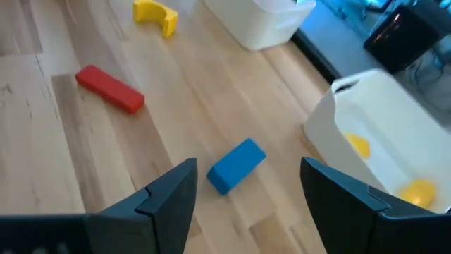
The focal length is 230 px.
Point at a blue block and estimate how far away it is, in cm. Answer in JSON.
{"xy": [229, 171], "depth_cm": 23.3}
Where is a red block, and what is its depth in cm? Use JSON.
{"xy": [93, 78], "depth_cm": 26.1}
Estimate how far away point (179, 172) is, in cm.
8.8
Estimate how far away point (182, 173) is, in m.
0.087
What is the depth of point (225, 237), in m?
0.225
